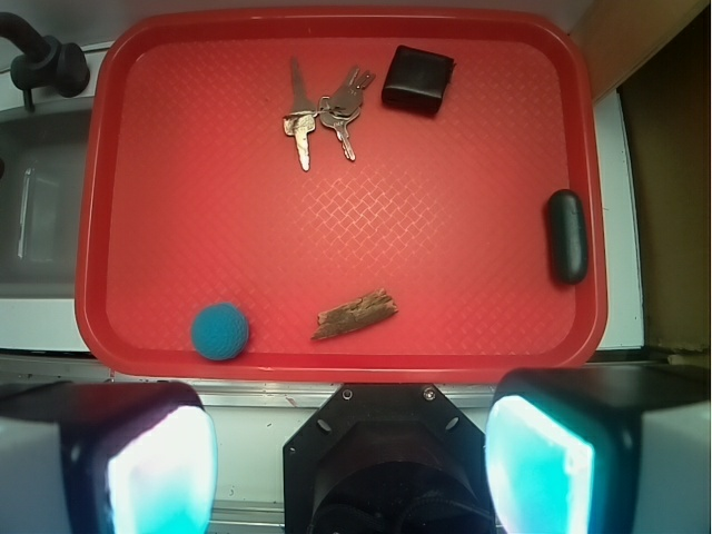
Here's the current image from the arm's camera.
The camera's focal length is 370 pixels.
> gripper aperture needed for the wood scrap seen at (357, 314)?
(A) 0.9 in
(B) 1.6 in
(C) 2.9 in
(A)
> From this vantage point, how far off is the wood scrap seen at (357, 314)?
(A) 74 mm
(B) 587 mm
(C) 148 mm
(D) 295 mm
(D)
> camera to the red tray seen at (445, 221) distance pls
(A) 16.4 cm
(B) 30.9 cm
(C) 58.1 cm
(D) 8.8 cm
(B)
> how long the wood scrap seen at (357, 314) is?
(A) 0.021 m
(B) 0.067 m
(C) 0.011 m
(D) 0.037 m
(B)
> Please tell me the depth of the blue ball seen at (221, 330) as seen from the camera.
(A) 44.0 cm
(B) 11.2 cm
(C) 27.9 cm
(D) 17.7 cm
(C)
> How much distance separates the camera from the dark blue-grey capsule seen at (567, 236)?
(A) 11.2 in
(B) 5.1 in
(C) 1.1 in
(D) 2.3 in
(A)
